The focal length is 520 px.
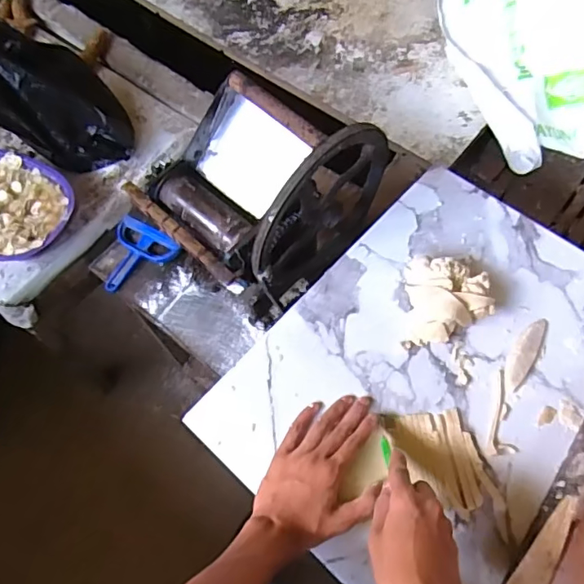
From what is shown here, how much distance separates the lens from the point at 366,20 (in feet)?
3.977

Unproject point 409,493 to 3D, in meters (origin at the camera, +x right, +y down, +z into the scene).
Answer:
(0.102, 0.174, 0.453)

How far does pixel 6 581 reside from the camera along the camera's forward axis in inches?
59.97

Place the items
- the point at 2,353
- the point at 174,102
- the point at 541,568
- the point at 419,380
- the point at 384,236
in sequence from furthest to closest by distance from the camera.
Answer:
1. the point at 2,353
2. the point at 174,102
3. the point at 384,236
4. the point at 419,380
5. the point at 541,568

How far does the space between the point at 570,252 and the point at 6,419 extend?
5.184 ft

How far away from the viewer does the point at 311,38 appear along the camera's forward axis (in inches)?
47.05

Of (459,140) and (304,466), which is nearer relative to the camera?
(304,466)

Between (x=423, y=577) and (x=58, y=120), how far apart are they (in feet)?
3.231

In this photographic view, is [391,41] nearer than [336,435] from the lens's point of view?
No

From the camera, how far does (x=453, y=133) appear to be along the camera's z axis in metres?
1.050

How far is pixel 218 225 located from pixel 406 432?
363 mm

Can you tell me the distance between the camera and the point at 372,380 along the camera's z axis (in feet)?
2.022

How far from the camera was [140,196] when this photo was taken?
75.8cm

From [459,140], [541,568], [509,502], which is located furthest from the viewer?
[459,140]

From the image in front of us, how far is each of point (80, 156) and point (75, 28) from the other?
1.500 feet

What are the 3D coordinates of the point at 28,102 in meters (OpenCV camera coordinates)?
(-0.486, -0.351, 0.967)

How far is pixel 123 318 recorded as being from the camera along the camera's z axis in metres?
1.544

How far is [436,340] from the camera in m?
0.622

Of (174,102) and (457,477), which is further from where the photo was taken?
(174,102)

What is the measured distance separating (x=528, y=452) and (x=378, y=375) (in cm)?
17.8

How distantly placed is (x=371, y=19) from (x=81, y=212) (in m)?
0.789

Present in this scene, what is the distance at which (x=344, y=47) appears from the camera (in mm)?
1175

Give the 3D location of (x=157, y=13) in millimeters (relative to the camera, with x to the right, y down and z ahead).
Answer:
(-327, -678, 1273)
